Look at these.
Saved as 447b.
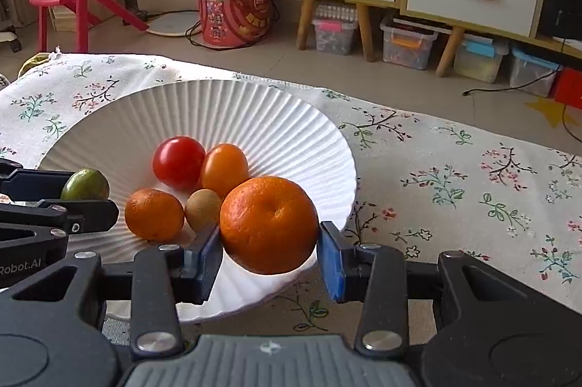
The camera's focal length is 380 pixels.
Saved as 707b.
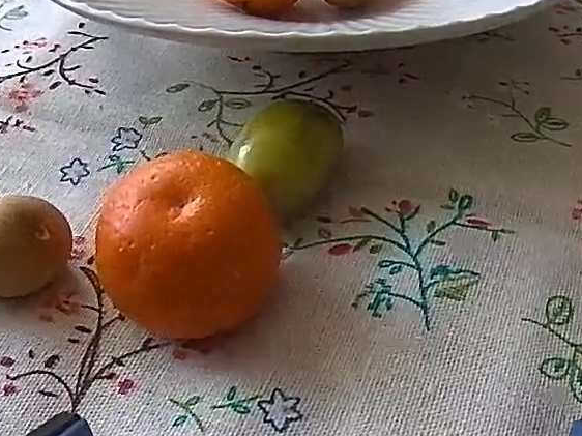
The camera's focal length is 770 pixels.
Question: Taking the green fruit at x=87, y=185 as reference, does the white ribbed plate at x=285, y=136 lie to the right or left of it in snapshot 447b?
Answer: right

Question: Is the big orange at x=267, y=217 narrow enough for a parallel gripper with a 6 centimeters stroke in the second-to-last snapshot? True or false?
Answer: true

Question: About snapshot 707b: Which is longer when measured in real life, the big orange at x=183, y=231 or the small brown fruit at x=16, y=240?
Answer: big orange

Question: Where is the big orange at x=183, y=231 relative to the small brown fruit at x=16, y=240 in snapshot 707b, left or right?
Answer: right

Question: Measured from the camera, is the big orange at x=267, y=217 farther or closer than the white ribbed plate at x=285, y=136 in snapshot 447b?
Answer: closer

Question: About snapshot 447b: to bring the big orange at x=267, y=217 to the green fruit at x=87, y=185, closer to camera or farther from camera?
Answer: farther

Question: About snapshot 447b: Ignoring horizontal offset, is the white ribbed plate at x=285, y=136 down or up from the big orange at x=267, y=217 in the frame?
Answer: up

